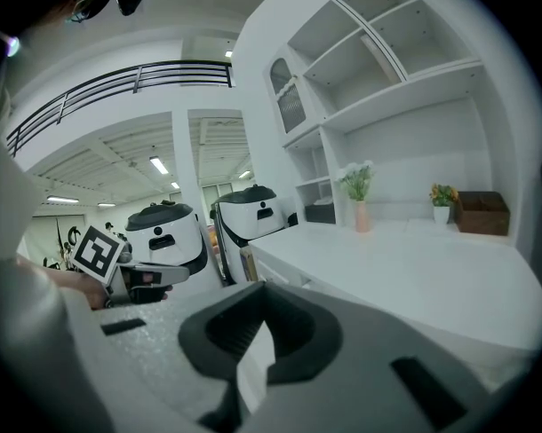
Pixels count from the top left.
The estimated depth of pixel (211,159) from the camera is 3786 millimeters.
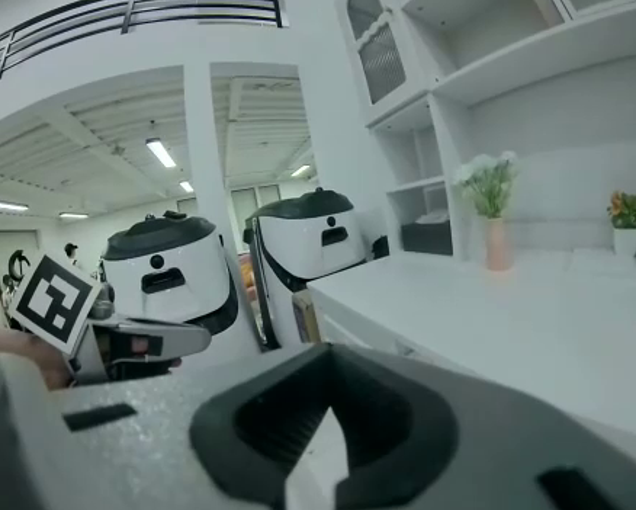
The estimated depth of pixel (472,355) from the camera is 237 millimeters.
